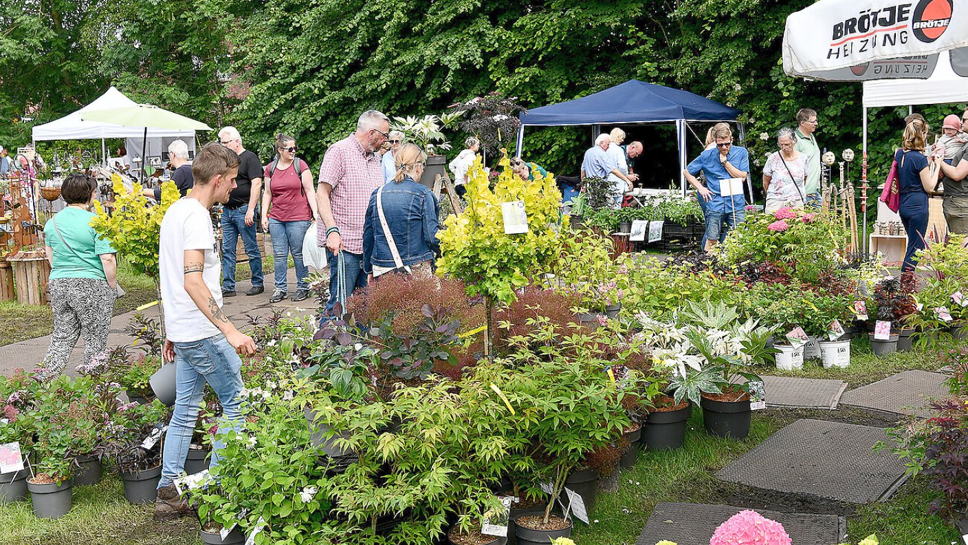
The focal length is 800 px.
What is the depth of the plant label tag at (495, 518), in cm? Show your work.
Opposite edges: (498, 496), (493, 536)
Real size ≈ 15.1 cm
Apparent size = √((498 - 493)² + (536 - 496)²) = 40 px
Distance = focal length · real size / apparent size = 800 · 15.1 / 40 = 302.0 cm
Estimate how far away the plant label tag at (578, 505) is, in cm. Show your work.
Opposite edges: (565, 487), (588, 524)
Real size ≈ 17.4 cm
Apparent size = √((588 - 565)² + (524 - 487)²) = 44 px
Distance = focal length · real size / apparent size = 800 · 17.4 / 44 = 316.4 cm
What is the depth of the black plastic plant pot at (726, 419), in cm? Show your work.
Opposite edges: (702, 411), (751, 412)
Real size ≈ 26.9 cm
Apparent size = √((751 - 702)² + (412 - 411)²) = 49 px
Distance = focal length · real size / apparent size = 800 · 26.9 / 49 = 439.2 cm
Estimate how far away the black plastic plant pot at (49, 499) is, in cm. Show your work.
Opposite edges: (27, 487), (72, 487)
Real size ≈ 21.4 cm
Apparent size = 72 - 27 = 45 px
Distance = focal length · real size / apparent size = 800 · 21.4 / 45 = 380.4 cm
